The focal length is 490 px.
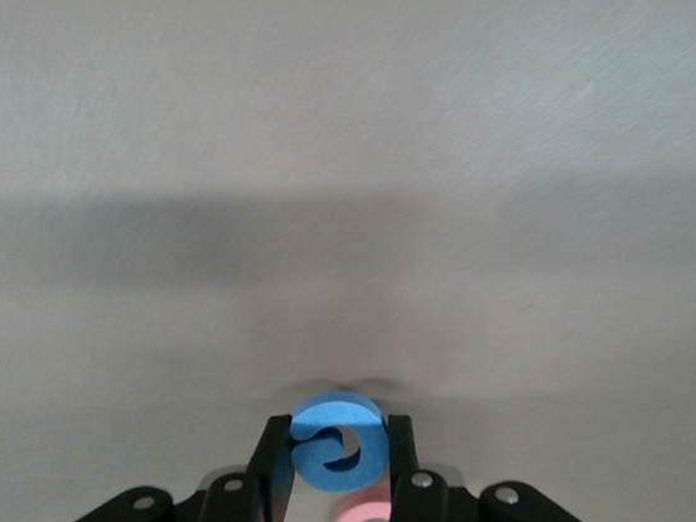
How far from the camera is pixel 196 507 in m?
0.117

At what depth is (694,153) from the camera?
151mm

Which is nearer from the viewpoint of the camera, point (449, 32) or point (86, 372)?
point (449, 32)

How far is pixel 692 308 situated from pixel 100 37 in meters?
0.215

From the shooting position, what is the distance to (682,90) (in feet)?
0.487

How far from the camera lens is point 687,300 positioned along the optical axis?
16.0 cm

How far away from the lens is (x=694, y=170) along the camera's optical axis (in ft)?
0.499

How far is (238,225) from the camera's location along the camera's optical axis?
0.544 ft

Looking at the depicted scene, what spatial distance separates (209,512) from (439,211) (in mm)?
108

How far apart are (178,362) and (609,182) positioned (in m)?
0.160

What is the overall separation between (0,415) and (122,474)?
0.163 feet

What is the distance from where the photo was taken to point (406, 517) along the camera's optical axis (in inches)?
3.85

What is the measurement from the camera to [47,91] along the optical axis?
162 millimetres

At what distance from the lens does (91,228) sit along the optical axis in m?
0.170

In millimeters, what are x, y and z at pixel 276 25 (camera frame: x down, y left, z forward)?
(-74, 22, 154)

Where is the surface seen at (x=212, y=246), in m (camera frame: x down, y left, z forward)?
(-0.005, 0.046, 0.168)

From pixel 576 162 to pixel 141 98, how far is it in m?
0.142

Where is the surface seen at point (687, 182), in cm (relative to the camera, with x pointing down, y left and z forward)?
(-2.6, -11.1, 15.3)

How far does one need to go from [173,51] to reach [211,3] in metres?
0.019
